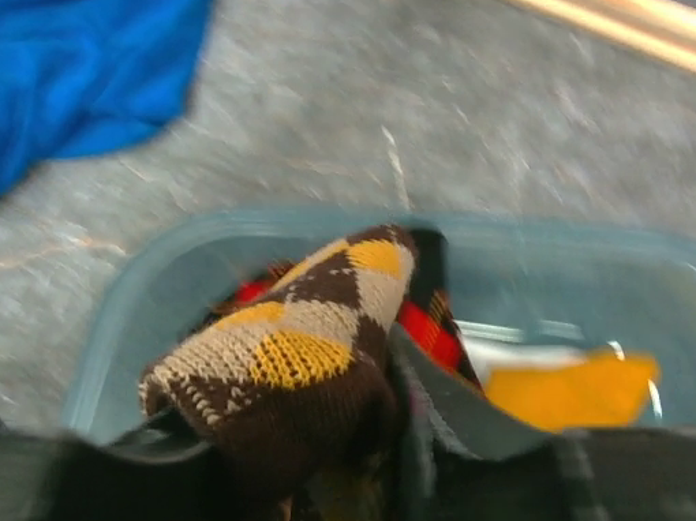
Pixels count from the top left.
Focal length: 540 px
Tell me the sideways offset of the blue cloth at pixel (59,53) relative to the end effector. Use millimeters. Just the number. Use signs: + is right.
-225
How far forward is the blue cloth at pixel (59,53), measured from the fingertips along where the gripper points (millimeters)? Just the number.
326
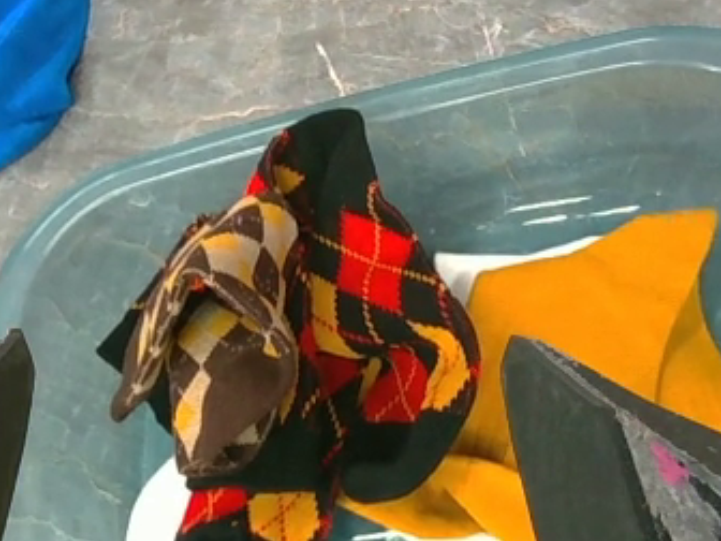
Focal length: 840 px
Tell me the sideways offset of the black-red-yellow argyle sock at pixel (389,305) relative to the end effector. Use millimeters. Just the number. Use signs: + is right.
45
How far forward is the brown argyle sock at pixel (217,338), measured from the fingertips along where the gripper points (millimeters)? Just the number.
106
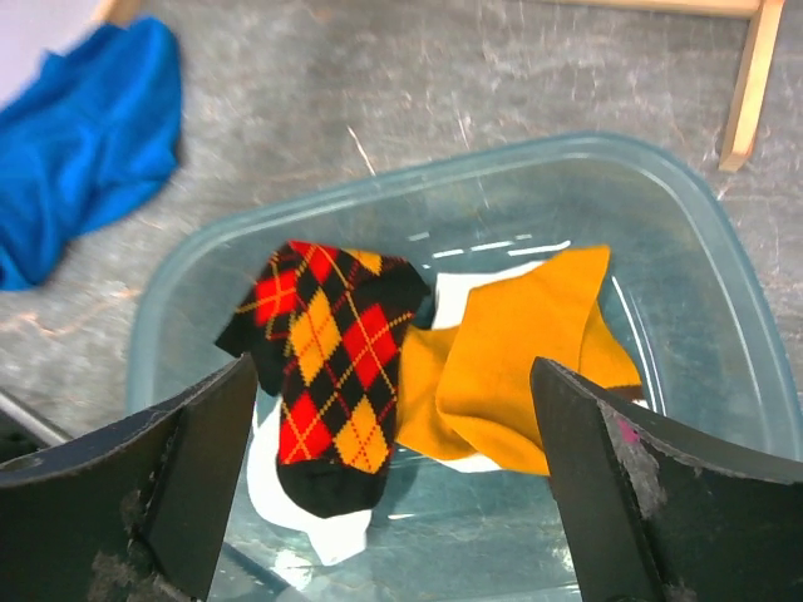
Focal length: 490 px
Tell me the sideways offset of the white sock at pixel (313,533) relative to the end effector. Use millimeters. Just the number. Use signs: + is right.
-53
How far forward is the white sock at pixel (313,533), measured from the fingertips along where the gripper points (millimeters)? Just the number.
8
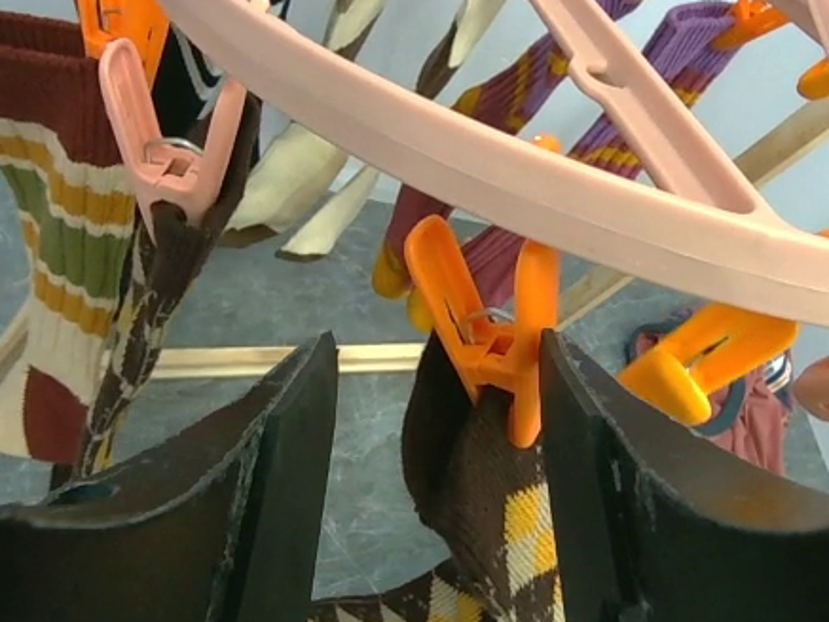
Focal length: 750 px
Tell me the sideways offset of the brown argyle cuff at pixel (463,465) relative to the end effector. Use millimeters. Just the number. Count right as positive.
6
